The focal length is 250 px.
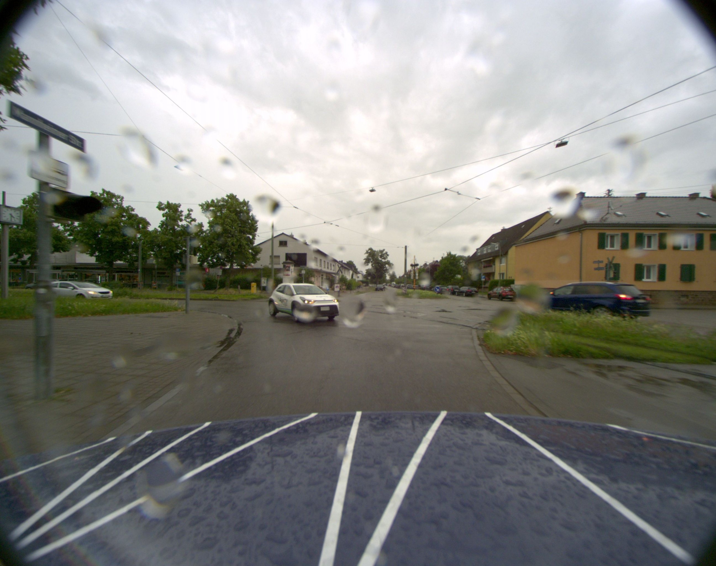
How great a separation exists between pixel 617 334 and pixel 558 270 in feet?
73.1

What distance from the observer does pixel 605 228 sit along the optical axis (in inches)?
851

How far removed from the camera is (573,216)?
81.7ft

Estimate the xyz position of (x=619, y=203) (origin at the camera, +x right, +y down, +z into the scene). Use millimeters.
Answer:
(26229, -8268, 25339)

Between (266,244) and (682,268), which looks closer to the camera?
(682,268)

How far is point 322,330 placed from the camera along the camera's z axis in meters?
9.37

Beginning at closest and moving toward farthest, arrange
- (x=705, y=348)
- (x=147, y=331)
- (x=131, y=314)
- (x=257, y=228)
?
(x=705, y=348) < (x=147, y=331) < (x=131, y=314) < (x=257, y=228)

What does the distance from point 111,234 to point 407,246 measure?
3766 cm

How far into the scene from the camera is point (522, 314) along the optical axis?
9955mm

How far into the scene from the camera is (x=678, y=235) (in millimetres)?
21543

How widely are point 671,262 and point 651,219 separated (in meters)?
4.14

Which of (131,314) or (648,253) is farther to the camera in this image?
(648,253)

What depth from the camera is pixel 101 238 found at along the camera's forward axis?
32.6 meters

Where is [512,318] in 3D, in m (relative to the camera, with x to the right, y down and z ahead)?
(5.97, 1.27, 9.80)

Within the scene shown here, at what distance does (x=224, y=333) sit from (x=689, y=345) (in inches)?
511

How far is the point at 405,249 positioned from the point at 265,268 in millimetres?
21604

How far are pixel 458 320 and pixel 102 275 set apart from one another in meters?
58.4

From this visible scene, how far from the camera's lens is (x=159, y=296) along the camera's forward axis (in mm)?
20186

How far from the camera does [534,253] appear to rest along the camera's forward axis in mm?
28695

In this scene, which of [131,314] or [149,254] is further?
[149,254]

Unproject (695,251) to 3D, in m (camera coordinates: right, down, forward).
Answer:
(28.94, -2.95, 21.65)

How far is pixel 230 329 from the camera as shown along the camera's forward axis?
30.2 ft

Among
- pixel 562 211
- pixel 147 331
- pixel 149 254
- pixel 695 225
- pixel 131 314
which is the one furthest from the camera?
pixel 149 254
